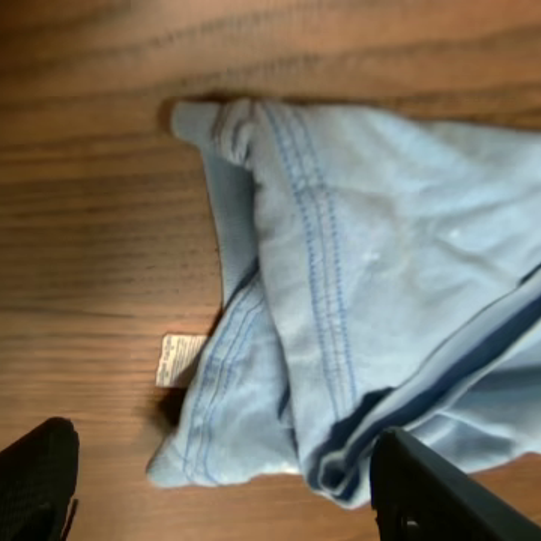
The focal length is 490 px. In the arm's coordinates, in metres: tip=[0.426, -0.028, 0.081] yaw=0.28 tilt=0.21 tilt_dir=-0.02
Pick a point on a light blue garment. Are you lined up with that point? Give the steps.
Light blue garment: pixel (465, 262)
Where the gripper would land: (174, 234)
Error right in the picture ≈ 0.121 m
Error up in the picture ≈ -0.021 m
Picture right, in the arm's axes = (cos(yaw), sin(yaw)) = (cos(0.28), sin(0.28)) = (0.961, 0.276)
Picture up, in the arm's axes = (-sin(yaw), cos(yaw)) = (-0.276, 0.961)
Move = error right × picture right + error up × picture up = 0.121 × (0.961, 0.276) + (-0.021) × (-0.276, 0.961) = (0.122, 0.013) m
Target = tip + move = (0.426, -0.028) + (0.122, 0.013) = (0.548, -0.015) m
Length of the move = √(0.122² + 0.013²) = 0.123 m
Lined up (within 0.02 m)? 0.123 ≥ 0.02, so no
